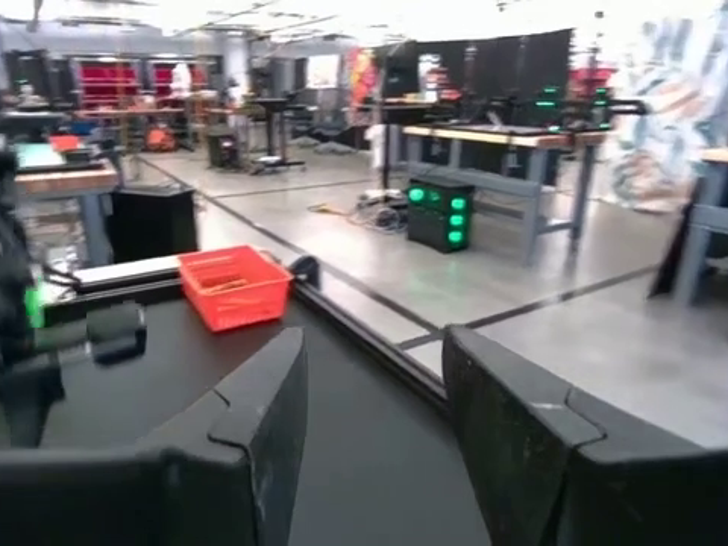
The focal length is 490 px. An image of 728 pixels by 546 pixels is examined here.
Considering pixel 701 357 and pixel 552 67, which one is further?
pixel 552 67

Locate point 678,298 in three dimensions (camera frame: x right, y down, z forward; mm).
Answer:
(1655, 132, 2699)

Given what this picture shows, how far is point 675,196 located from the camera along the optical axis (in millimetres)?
3956

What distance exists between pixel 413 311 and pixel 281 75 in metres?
3.61

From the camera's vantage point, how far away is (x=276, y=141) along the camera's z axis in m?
5.49

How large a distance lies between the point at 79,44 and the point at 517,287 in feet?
14.16

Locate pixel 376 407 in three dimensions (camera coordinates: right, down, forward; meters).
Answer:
(0.011, 0.121, 0.444)

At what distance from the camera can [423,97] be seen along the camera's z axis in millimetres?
3620

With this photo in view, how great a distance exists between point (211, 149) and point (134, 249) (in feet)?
9.73

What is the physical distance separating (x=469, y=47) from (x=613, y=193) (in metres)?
1.84

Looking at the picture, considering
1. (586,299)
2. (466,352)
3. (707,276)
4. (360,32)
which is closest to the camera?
(466,352)

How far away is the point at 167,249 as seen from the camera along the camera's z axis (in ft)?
8.44

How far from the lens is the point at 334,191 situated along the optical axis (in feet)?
16.15

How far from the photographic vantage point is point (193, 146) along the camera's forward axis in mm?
5191

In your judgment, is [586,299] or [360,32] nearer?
[586,299]

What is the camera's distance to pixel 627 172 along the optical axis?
417.0 centimetres

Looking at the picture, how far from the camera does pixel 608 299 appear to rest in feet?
8.97

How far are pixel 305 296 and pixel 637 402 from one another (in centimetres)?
167.2

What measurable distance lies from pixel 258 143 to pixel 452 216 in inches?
116.20

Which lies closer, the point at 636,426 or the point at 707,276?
the point at 636,426

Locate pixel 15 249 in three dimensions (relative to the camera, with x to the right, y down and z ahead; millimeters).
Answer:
(-187, -13, 247)

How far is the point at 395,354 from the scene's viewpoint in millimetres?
504

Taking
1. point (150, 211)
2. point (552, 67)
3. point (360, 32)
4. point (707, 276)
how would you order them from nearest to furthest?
point (150, 211), point (707, 276), point (552, 67), point (360, 32)
